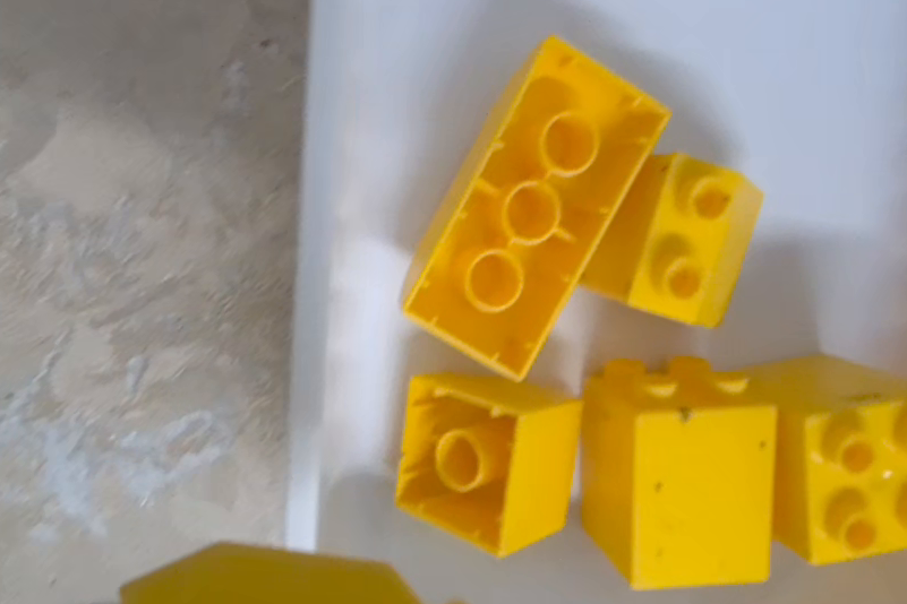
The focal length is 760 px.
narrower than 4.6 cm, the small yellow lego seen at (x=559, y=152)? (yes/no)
Yes.
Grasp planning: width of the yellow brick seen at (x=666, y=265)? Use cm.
3.1 cm.
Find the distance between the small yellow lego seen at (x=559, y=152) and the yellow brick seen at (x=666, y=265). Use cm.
3.2 cm.
